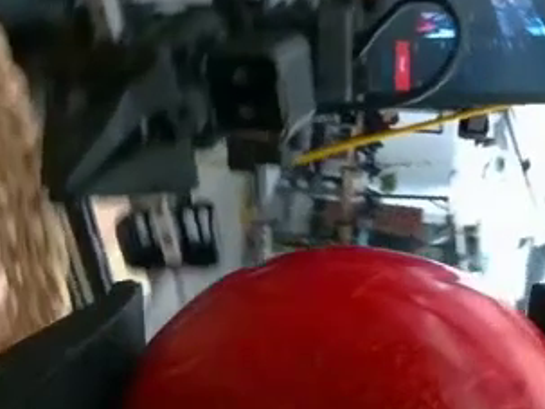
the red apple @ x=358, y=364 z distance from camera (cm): 7.3
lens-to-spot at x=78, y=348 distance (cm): 7.8
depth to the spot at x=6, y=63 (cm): 21.8
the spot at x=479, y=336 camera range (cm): 7.5
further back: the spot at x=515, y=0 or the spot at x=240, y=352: spot at x=515, y=0
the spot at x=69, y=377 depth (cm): 7.5
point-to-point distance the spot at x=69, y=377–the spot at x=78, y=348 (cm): 0.4
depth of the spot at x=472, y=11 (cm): 95.6
